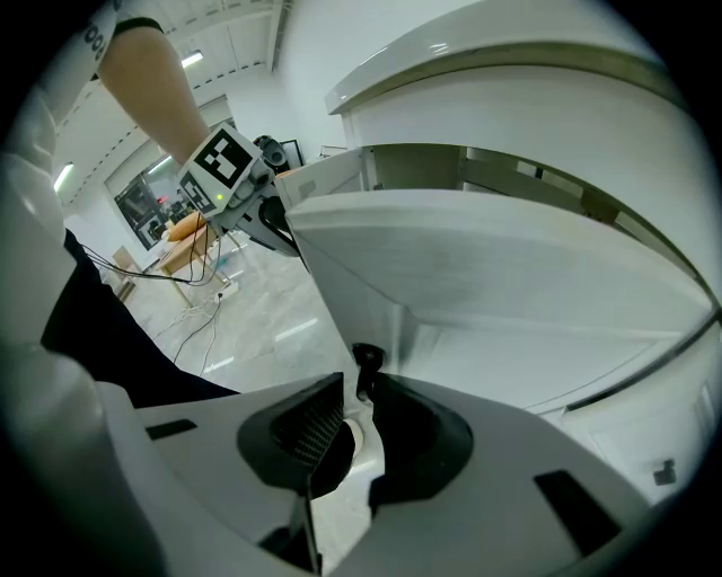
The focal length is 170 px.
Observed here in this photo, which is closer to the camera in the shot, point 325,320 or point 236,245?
point 325,320

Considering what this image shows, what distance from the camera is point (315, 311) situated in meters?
0.886

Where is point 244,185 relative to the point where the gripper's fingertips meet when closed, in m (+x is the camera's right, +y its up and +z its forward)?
(-0.130, 0.183, 0.057)

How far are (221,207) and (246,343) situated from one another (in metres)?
0.885

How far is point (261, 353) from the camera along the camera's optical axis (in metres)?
0.761

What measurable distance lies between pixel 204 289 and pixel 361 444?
5.506ft

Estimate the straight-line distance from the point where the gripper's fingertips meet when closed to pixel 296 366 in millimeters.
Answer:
700

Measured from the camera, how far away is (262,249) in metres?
1.533

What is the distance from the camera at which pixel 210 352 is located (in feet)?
2.584

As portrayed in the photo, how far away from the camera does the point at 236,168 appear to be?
139mm

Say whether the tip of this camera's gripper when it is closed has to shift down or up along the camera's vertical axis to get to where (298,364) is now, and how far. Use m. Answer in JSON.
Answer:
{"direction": "down", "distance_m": 0.266}

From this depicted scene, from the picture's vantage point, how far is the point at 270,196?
20.3 cm

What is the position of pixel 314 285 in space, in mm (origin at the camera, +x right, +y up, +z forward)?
(-266, 43, 1026)

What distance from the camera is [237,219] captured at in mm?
179

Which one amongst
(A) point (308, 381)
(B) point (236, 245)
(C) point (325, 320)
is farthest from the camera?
(B) point (236, 245)

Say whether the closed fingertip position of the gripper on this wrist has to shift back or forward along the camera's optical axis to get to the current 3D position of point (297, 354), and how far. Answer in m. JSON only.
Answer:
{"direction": "forward", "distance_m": 0.627}

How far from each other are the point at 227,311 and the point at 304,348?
69.7 cm

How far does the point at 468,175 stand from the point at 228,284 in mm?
1639

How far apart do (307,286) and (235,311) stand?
0.527 m

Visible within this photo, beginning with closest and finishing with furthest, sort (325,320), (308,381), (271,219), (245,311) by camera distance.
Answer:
(308,381)
(271,219)
(325,320)
(245,311)

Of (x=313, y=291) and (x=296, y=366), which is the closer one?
(x=296, y=366)

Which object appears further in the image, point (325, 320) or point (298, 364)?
point (325, 320)

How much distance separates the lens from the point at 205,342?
2.746ft

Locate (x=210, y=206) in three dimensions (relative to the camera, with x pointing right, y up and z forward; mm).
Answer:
(-166, 98, 144)

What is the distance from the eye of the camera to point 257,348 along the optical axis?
0.778m

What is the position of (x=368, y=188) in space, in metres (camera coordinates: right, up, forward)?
(0.029, 0.278, 0.411)

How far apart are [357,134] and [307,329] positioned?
790 millimetres
